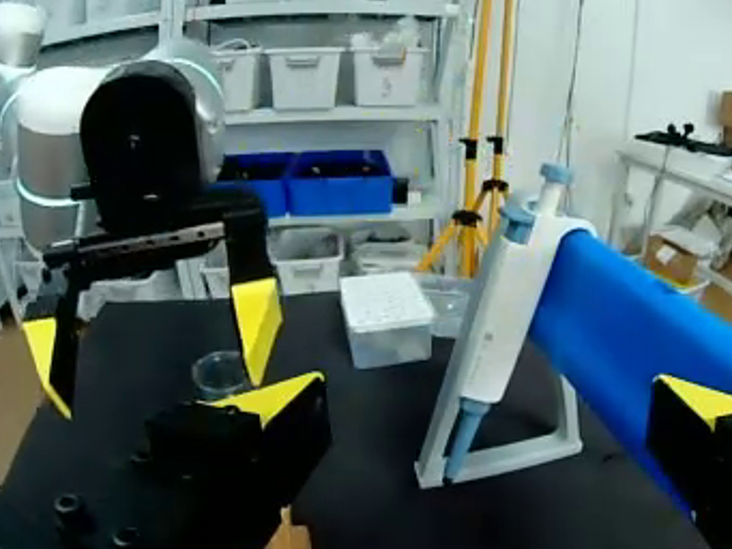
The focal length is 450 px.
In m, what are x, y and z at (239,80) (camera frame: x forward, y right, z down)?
(1.545, -0.509, -0.691)

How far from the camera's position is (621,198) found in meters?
2.36

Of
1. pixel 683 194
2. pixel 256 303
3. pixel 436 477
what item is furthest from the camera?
pixel 683 194

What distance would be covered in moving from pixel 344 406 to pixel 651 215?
248.2 cm

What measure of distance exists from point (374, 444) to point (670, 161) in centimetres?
206.9

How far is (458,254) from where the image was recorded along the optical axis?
2.03 metres

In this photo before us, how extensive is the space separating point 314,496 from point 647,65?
9.541 feet

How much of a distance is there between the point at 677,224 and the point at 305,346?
119.02 inches

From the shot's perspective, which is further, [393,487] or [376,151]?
[376,151]

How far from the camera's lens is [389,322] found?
0.54 m

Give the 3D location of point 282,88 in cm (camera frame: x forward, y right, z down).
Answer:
(156.5, -33.9, -66.3)

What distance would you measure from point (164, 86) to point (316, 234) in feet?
6.69

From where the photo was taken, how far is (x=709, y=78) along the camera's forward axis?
2.22 metres

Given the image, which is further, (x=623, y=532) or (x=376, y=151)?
(x=376, y=151)

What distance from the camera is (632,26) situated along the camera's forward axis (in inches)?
81.23

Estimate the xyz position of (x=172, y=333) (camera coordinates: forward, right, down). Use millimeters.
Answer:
(642, -298, 93)

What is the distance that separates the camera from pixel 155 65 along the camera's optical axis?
20.7 centimetres

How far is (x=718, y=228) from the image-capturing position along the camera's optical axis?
2.18 meters

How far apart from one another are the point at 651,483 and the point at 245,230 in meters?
0.41

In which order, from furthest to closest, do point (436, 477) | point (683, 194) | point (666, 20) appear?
point (683, 194), point (666, 20), point (436, 477)

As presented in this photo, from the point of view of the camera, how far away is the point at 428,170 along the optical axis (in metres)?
2.33

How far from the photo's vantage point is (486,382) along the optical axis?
0.26m

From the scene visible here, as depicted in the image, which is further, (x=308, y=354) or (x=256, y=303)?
(x=308, y=354)
